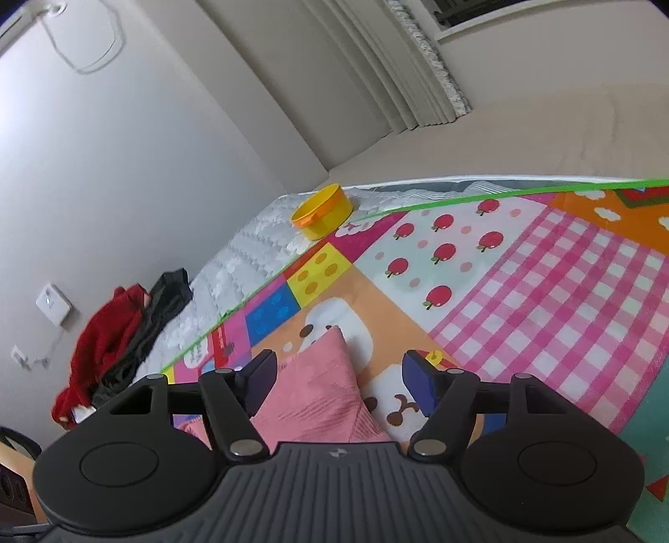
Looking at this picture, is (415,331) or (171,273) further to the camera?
(171,273)

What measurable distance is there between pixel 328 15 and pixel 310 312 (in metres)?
1.701

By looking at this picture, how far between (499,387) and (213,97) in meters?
1.540

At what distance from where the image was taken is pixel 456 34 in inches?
39.67

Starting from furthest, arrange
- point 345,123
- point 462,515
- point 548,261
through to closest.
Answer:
point 345,123
point 548,261
point 462,515

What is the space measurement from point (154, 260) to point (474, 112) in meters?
1.631

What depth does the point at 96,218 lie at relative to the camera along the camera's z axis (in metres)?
1.059

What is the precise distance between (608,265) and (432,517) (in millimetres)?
281

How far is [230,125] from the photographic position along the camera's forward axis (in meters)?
1.260

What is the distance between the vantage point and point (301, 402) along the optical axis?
0.908ft

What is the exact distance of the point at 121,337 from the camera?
907 millimetres

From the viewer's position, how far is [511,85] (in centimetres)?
101.7

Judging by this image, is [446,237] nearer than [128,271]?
Yes

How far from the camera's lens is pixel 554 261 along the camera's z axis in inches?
9.76

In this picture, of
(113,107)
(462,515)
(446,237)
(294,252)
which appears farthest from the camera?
(113,107)

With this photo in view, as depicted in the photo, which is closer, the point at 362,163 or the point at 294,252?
the point at 294,252

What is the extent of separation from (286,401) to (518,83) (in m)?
1.449

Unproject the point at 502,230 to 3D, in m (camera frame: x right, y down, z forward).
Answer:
(0.188, -0.061, 0.326)

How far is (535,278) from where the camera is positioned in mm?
252

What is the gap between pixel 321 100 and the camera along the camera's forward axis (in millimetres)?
1477

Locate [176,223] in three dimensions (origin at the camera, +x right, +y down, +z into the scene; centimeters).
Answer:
(-74.1, -27.1, 125.3)

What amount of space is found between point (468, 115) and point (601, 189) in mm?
1220

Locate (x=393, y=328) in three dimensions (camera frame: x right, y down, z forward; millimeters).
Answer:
(56, 48, 329)
